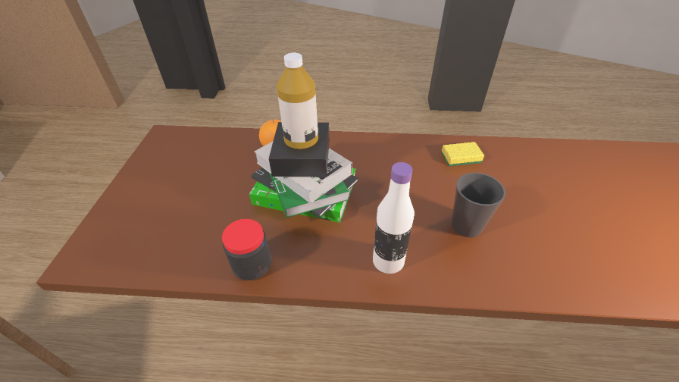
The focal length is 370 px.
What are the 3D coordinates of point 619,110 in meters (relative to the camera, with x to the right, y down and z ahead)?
(1.745, -0.503, 2.274)

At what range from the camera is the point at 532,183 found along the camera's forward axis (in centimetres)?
84.3

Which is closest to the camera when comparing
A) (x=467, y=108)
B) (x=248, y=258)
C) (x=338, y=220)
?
(x=248, y=258)

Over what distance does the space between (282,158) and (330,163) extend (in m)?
0.108

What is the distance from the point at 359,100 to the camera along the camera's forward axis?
7.818ft

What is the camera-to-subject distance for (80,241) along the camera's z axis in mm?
734

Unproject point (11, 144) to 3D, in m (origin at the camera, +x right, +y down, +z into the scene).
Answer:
(-1.867, -0.265, 2.079)

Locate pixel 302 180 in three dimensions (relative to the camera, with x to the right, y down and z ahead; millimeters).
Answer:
(-71, -21, 709)

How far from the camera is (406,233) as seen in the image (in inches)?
23.62

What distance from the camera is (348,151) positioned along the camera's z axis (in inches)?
36.61

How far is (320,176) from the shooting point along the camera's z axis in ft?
2.339

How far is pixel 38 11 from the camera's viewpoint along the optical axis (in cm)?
193.9

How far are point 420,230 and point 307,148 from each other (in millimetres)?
282

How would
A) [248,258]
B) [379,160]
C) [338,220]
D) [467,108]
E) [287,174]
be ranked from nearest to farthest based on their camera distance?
[248,258] < [287,174] < [338,220] < [379,160] < [467,108]

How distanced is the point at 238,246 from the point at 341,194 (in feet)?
0.757

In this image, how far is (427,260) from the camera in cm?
69.5

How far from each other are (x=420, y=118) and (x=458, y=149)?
1.393 meters

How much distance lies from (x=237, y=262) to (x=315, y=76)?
220.2 cm

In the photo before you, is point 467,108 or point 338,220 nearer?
point 338,220

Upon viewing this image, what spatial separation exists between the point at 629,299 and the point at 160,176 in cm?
98.5

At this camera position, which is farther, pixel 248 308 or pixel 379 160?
pixel 248 308

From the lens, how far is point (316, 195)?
713 millimetres
